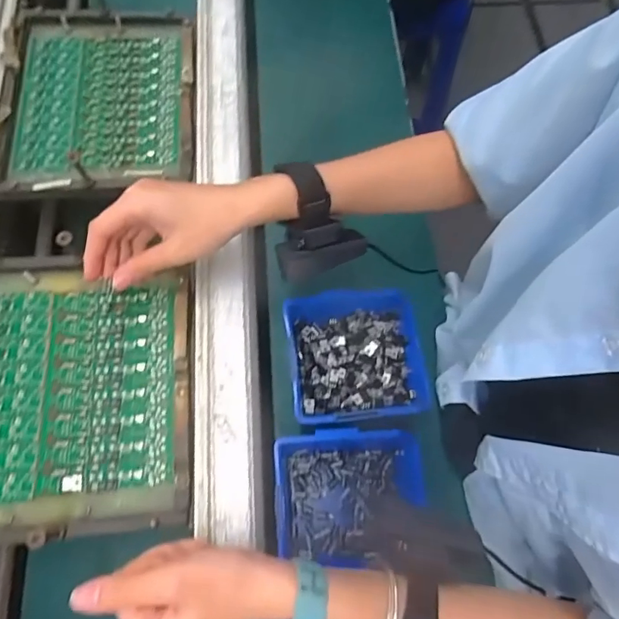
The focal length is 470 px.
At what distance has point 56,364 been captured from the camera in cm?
38.1

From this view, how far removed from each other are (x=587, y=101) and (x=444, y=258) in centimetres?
45.7

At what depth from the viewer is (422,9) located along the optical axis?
1055mm

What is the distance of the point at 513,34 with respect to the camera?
66.77 inches

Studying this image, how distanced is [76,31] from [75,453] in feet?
1.397

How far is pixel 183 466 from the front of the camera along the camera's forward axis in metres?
0.344

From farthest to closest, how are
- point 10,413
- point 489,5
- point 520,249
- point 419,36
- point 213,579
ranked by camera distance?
point 489,5 > point 419,36 > point 10,413 > point 520,249 > point 213,579

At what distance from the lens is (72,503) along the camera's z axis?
34.9 cm

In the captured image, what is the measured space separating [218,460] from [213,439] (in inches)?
0.63

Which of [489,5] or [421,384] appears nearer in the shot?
[421,384]

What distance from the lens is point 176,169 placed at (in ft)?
1.431

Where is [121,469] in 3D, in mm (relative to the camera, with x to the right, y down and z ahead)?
(-141, 121, 357)

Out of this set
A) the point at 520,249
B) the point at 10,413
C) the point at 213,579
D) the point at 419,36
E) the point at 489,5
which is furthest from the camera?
the point at 489,5

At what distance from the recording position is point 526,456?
309mm

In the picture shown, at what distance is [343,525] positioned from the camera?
0.449 meters

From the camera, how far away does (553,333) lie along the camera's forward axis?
278 mm

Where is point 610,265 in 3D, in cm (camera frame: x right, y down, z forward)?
(15.8, -2.3, 25.0)

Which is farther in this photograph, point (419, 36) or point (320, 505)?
point (419, 36)

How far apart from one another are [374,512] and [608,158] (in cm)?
35.1

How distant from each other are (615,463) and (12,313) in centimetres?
43.6

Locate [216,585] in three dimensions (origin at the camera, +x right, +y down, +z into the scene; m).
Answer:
(-0.052, 0.154, 0.265)

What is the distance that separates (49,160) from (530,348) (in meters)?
0.438

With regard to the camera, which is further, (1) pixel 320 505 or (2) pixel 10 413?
(1) pixel 320 505
